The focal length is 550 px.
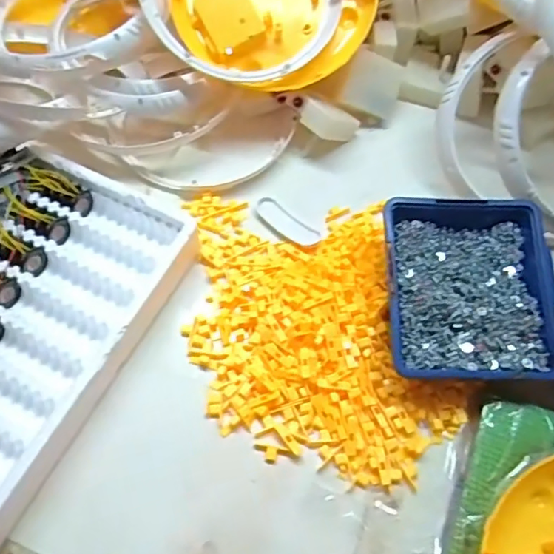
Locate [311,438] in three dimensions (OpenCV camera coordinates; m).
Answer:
(0.025, 0.117, 0.401)

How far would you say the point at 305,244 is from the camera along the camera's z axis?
1.531 feet

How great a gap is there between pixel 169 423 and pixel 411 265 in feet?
0.71

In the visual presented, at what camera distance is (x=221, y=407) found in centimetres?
40.6

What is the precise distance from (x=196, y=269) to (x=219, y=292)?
0.101ft

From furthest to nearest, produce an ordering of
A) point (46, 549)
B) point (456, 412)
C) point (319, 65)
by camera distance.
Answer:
1. point (319, 65)
2. point (456, 412)
3. point (46, 549)

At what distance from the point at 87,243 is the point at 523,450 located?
0.37 m

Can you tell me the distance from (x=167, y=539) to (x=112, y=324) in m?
0.15

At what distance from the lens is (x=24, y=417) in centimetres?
39.2

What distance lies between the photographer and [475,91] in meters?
0.55

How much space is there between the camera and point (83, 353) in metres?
0.40

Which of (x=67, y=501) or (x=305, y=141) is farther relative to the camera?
(x=305, y=141)

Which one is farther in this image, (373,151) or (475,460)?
(373,151)

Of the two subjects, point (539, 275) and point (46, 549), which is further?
point (539, 275)

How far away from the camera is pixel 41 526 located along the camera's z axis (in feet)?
1.21

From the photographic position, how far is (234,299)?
443mm

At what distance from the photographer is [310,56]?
1.593ft

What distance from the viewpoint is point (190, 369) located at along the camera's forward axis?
0.42m

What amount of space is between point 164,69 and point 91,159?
13.2cm

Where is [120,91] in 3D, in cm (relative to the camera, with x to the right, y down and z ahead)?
(-14.3, -16.9, 49.2)

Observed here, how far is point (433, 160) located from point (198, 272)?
0.768 feet

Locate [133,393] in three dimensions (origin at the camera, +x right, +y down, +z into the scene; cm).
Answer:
(-10.7, 8.7, 40.9)

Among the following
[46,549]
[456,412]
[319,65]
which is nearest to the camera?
[46,549]
